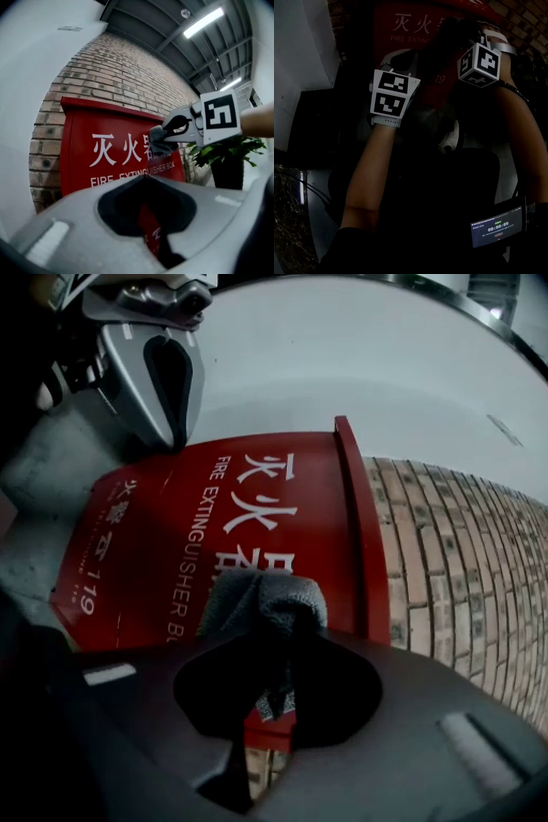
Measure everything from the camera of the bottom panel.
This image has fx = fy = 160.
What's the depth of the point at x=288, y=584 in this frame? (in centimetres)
The point at x=288, y=584 sits about 10.5 cm away.
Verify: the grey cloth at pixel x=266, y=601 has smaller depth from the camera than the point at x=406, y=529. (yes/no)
yes
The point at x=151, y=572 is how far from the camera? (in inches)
About 5.6 in from the camera.
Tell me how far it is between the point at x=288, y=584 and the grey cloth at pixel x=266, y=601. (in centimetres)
I get 1.8 cm.
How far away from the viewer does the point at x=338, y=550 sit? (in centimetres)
The point at x=338, y=550 sits about 11.7 cm away.
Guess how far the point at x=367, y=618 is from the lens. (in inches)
It's 3.5 in away.
